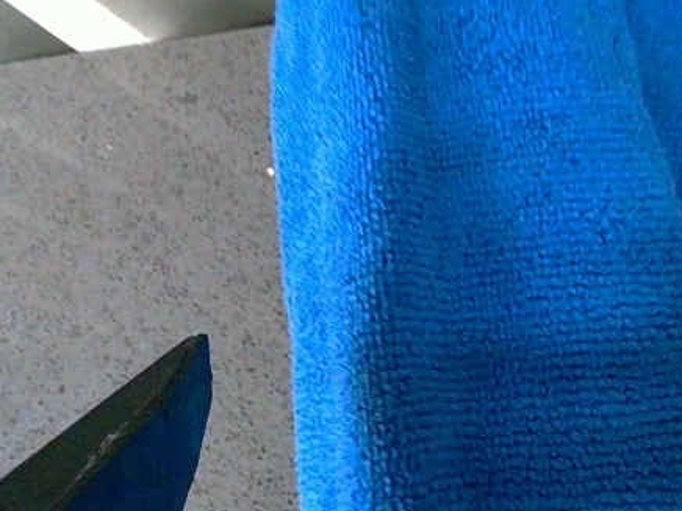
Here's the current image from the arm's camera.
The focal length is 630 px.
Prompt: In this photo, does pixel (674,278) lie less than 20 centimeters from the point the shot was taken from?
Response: Yes.

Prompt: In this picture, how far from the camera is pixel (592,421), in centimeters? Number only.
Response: 9.9

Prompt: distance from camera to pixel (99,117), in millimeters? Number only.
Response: 384

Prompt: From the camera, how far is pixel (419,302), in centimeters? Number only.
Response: 10.8

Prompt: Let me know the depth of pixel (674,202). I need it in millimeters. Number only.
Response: 110

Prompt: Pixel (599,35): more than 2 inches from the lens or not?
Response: Yes.

